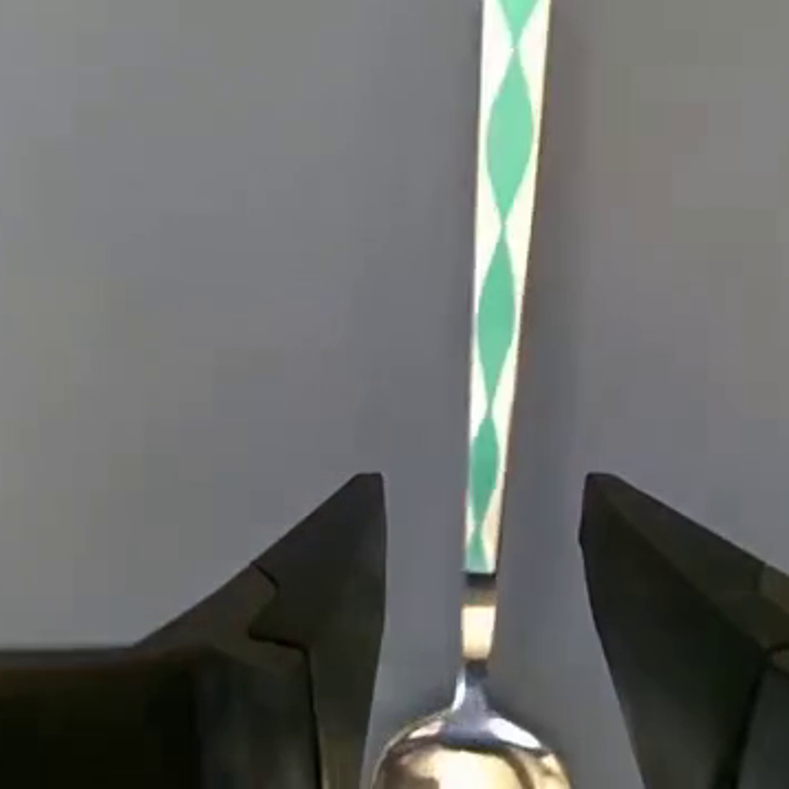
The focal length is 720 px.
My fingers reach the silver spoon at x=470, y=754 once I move 0.0 inches to the left, 2.3 inches down and 0.3 inches forward.
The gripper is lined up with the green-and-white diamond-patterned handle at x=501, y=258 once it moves 0.2 inches to the right and 1.2 inches up.
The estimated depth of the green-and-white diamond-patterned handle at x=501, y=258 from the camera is 5.3 inches.
